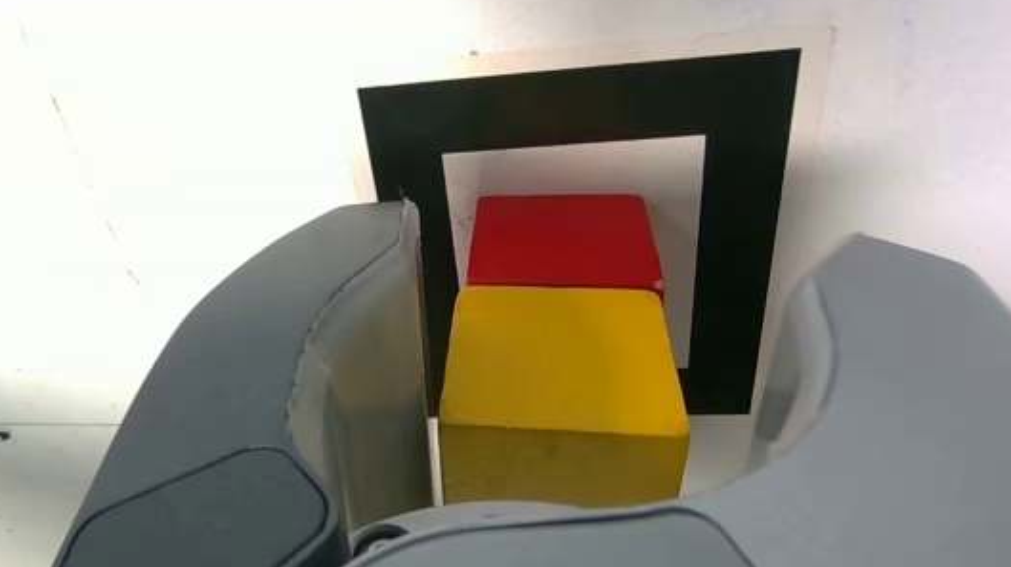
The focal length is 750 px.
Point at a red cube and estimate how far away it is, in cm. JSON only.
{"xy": [564, 239], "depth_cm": 16.6}
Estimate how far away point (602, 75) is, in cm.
16.6
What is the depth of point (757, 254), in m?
0.18
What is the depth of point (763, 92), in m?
0.16
